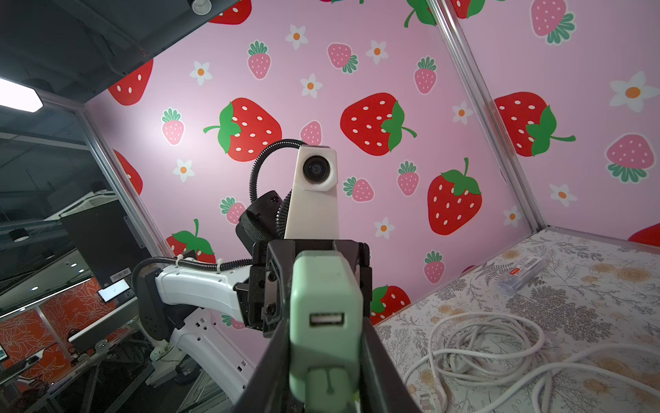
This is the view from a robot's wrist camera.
* **sensor-to-surface at (600, 28) distance:** 39.7 cm
* **depth reading for the surface at (448, 252):** 71.9 cm
* **the surface at (552, 179) behind the surface at (295, 327) (depth):** 53.1 cm
* **depth of the surface at (301, 191):** 19.7 cm
* **measured depth of the surface at (186, 231):** 70.4 cm
* **distance from the surface at (353, 89) to the surface at (186, 231):** 63.8 cm
* **est. distance the surface at (295, 327) to the surface at (301, 191):** 13.4 cm
